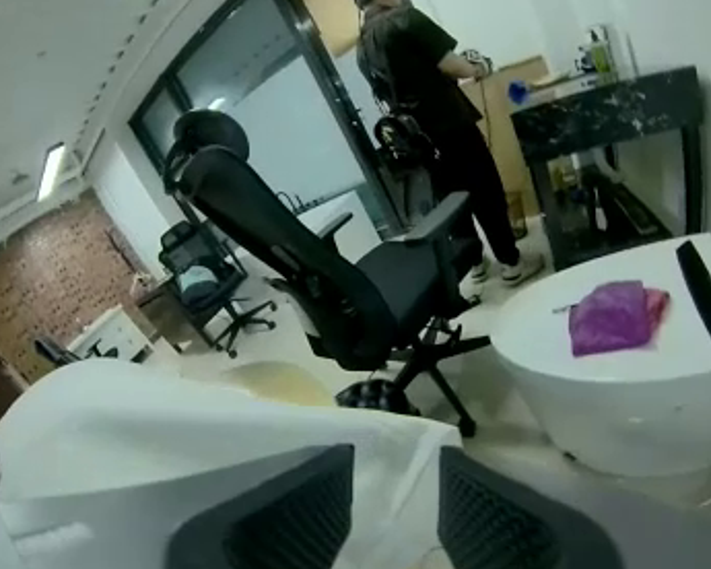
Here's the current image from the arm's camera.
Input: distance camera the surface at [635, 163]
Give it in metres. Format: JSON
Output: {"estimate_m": 0.92}
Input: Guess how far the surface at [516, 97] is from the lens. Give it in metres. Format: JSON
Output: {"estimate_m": 1.23}
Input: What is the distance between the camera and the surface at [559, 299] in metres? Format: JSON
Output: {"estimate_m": 0.61}
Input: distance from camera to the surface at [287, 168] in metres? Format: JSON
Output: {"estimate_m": 3.01}
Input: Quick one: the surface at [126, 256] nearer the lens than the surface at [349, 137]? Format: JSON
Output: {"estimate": false}
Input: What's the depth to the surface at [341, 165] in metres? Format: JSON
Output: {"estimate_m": 2.78}
